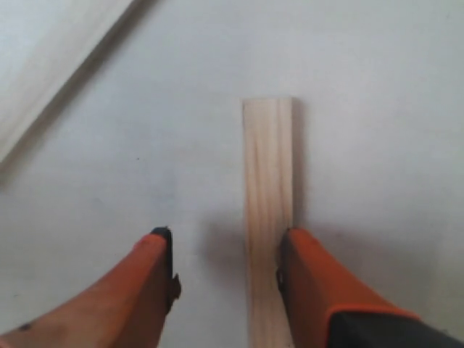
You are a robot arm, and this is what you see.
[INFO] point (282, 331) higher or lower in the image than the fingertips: Lower.
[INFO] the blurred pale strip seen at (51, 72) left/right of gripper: Left.
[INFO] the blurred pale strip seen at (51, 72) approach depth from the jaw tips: 3 centimeters.
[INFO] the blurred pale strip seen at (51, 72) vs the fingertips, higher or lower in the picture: Higher.
